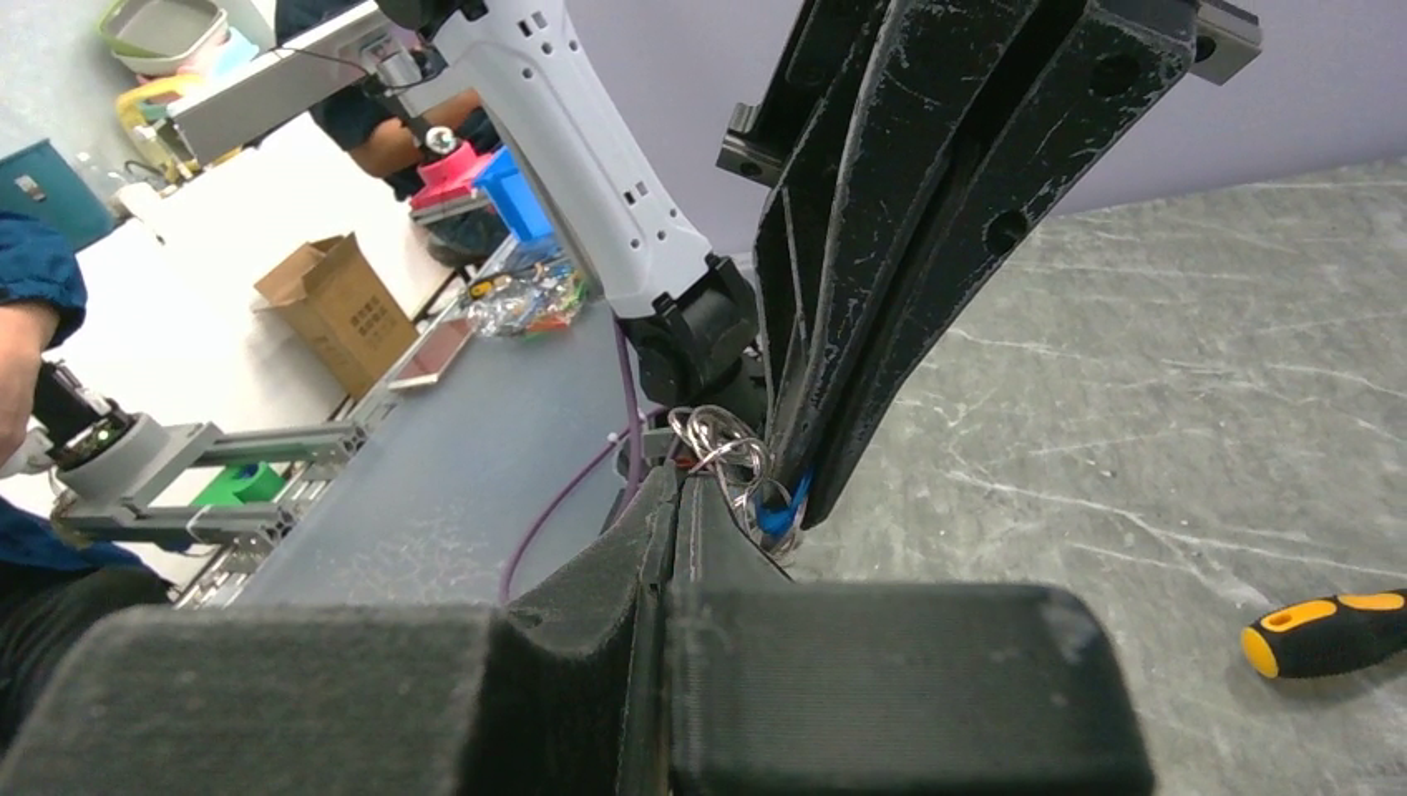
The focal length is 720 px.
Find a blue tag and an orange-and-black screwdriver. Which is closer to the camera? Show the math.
Blue tag: at (777, 518), depth ≈ 16.5 cm
Orange-and-black screwdriver: at (1328, 635), depth ≈ 29.4 cm
Compare the depths: 16.5 < 29.4
Closer: blue tag
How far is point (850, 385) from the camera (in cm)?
15.7
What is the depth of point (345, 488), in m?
0.733
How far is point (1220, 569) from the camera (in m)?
0.356
